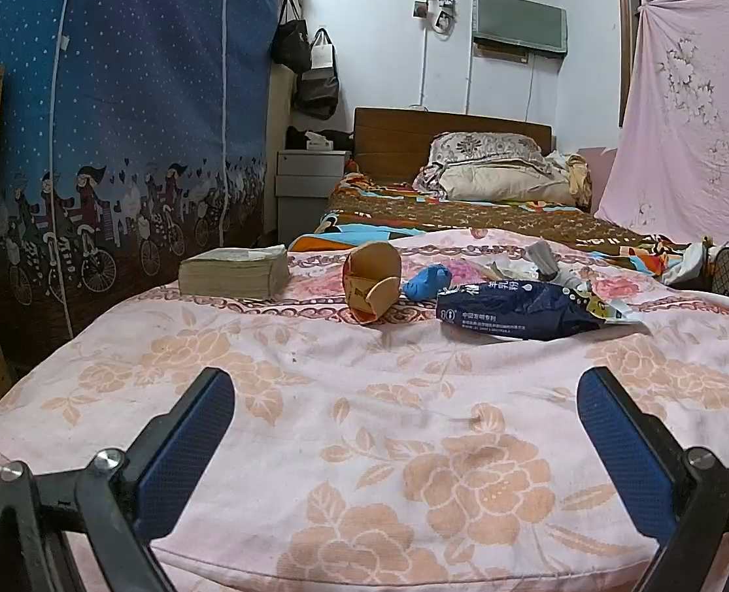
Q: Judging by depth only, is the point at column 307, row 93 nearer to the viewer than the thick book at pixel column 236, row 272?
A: No.
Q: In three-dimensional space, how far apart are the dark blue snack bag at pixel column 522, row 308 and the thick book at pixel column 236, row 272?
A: In the real scene, the dark blue snack bag at pixel column 522, row 308 and the thick book at pixel column 236, row 272 are separated by 0.240 m, point to point.
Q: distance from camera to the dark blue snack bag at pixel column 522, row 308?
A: The depth of the dark blue snack bag at pixel column 522, row 308 is 0.257 m.
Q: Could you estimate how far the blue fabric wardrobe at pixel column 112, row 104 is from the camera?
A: The camera is separated from the blue fabric wardrobe at pixel column 112, row 104 by 0.671 m.
